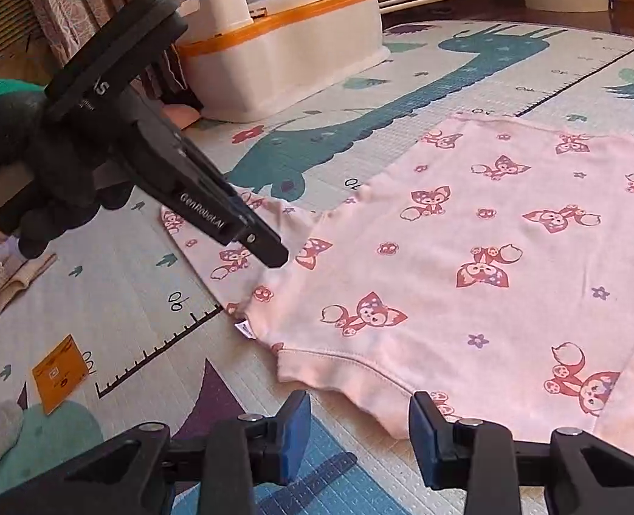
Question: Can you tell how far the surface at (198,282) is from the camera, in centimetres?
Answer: 40.2 centimetres

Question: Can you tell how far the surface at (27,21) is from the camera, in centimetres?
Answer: 82.1 centimetres

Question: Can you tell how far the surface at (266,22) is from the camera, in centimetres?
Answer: 68.8 centimetres

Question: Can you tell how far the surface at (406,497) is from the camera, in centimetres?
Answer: 19.2 centimetres

